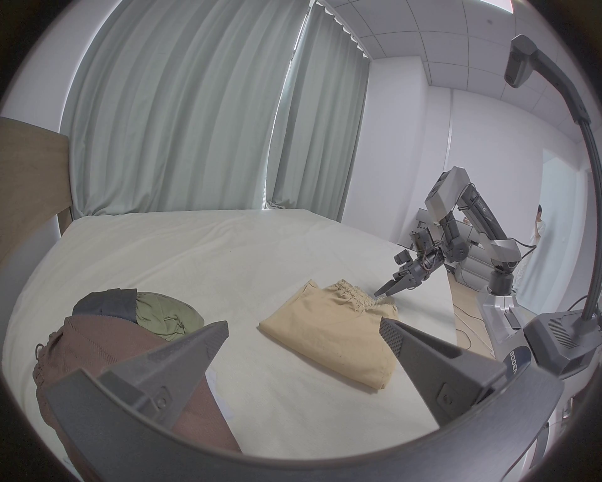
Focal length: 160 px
The z-distance from the camera to the spot at (260, 362) is 0.228 m.
From the viewpoint of this photo, the spot at (250, 372) is 0.207 m away.
Measured in 3D, the distance from the spot at (440, 153) to the spot at (277, 165) is 2.506 m.
Judging by eye, the spot at (193, 113) is 0.749 m from the camera.
Compared with the spot at (372, 238), the spot at (277, 165) is farther from the lens by 0.219 m.
Measured from the camera, the spot at (440, 153) is 1.831 m away.
The depth of the spot at (191, 194) is 0.989 m.
